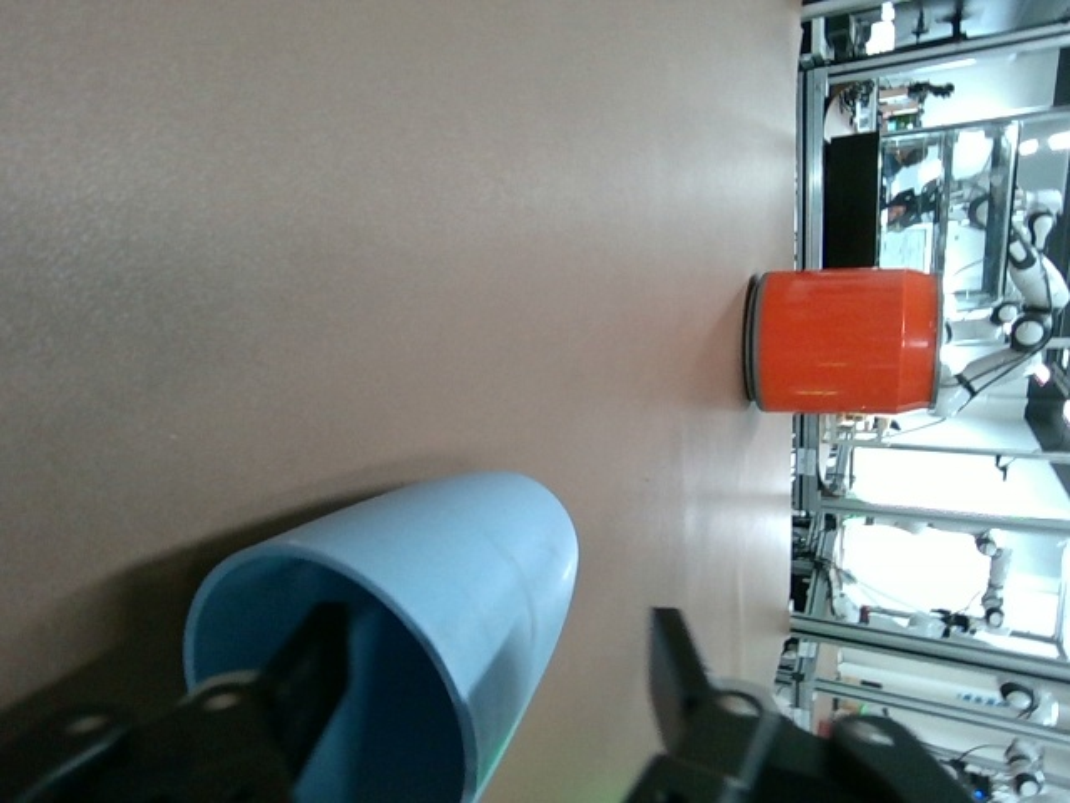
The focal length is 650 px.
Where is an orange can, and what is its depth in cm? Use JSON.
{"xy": [838, 342], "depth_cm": 69.9}
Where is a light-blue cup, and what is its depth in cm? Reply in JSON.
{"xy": [452, 572], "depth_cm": 14.8}
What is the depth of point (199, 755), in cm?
9.9
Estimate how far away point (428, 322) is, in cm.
23.2
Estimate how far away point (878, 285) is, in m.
0.69
